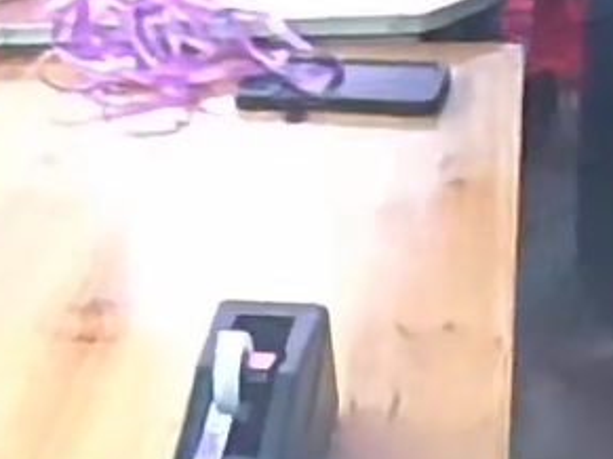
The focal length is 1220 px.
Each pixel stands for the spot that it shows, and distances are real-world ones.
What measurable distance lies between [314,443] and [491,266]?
219mm

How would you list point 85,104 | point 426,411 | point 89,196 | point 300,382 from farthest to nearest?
point 85,104, point 89,196, point 426,411, point 300,382

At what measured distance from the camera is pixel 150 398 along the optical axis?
660 millimetres

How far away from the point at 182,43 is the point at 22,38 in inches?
6.53

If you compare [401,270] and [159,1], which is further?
[159,1]

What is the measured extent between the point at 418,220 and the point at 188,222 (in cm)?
15.5

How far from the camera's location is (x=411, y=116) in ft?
3.06

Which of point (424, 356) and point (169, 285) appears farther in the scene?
point (169, 285)

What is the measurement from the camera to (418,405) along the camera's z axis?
63.9cm

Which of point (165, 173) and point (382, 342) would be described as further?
point (165, 173)

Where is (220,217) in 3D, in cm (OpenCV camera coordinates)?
(-5.9, -0.8, 82.4)

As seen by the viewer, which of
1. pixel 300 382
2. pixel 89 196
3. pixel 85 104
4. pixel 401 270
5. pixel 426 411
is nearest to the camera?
pixel 300 382

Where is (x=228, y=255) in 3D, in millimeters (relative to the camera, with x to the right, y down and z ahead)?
(-50, 17, 782)

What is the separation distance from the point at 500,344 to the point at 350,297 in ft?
0.32

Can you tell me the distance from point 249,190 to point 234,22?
0.847 ft

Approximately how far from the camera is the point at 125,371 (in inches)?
26.82

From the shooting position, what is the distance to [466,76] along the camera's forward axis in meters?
0.98

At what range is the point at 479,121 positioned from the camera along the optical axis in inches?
35.68

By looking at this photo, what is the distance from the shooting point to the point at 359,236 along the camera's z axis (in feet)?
2.58

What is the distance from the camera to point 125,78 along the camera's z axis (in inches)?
40.80

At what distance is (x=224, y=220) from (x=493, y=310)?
0.20 meters

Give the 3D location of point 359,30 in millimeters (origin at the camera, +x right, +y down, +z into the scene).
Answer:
(45, -172, 1052)

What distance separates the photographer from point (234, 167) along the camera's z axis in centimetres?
88.7
